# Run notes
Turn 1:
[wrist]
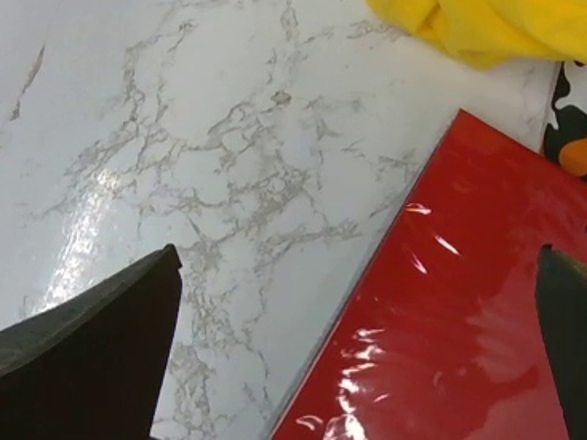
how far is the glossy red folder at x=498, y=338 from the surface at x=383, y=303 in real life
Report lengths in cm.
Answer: 7.4
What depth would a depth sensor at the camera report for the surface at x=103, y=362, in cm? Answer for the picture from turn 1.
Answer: 11.1
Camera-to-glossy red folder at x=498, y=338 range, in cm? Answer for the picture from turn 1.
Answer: 37.6
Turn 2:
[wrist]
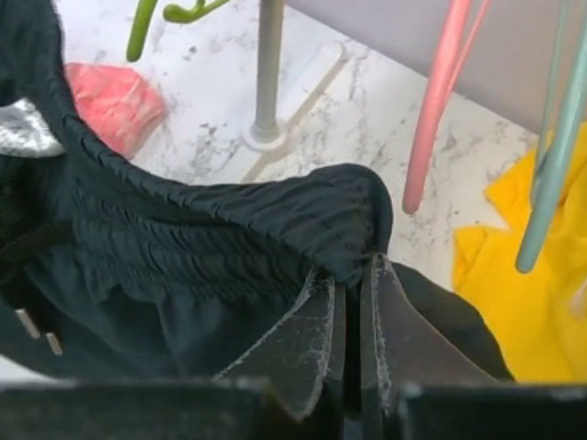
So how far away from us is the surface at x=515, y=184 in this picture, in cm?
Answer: 76.0
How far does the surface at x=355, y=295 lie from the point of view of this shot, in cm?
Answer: 11.4
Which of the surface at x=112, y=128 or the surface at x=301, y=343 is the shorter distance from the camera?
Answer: surface at x=301, y=343
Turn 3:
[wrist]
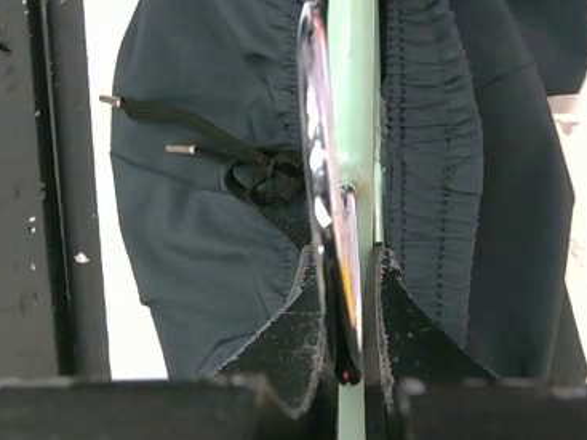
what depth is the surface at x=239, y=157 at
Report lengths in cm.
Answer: 29.9
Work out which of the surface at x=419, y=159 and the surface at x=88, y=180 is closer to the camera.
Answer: surface at x=419, y=159
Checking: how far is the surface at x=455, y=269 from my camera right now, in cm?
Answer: 19.4
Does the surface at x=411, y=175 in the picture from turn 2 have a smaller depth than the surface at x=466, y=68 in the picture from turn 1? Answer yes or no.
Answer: yes
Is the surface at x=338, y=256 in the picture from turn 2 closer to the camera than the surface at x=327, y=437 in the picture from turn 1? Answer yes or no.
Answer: yes
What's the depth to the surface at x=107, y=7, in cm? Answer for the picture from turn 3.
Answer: 34.7
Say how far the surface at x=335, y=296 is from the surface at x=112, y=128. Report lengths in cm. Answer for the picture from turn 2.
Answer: 69.6
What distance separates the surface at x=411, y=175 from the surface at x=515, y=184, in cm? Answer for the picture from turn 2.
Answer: 47.3
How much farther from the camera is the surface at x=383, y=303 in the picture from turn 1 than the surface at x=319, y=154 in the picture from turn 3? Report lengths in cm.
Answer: 25.8
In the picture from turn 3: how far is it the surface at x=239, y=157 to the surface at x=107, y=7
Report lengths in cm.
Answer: 12.5
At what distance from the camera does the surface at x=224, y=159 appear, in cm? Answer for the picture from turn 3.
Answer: 30.5
